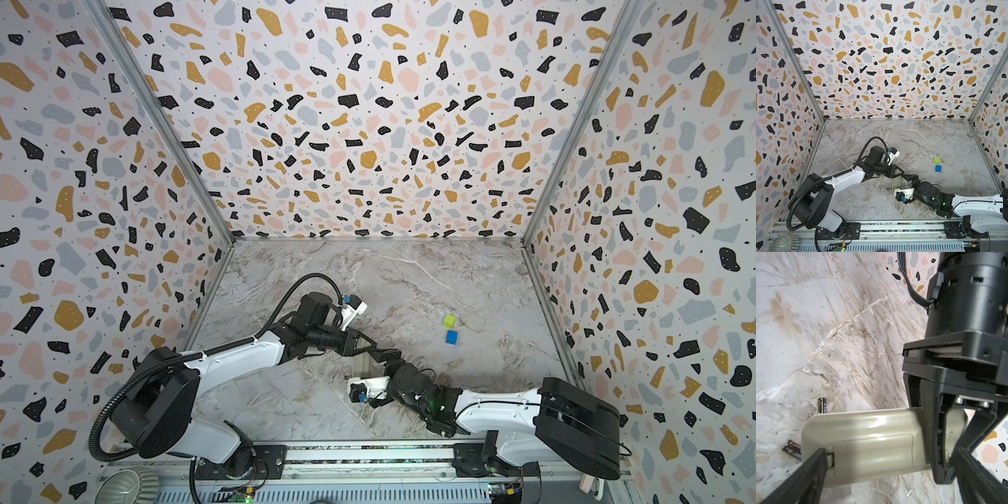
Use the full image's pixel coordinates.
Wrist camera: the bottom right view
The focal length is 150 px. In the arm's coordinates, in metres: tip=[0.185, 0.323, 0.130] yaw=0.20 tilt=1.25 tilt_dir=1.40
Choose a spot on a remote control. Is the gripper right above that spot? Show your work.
Remote control: at (874, 441)
Going straight down, the gripper lands at: (876, 457)
Gap right in the image ~ -0.005 m
Gap up in the image ~ 0.008 m
Image right, in the arm's axes = (cos(yaw), sin(yaw)) = (cos(0.20), sin(0.20)) = (0.980, 0.199)
Image up, in the arm's axes = (-sin(yaw), cos(yaw)) = (-0.199, 0.980)
Move = gap right * image right + gap up * image up = -0.005 * (0.980, 0.199) + 0.008 * (-0.199, 0.980) = (-0.006, 0.007) m
New position = tip + move = (0.185, 0.323) + (-0.006, 0.007) = (0.179, 0.330) m
Distance to move = sqrt((-0.006)**2 + 0.007**2) = 0.009 m
Lined up (within 0.02 m)? 0.009 < 0.02, so yes
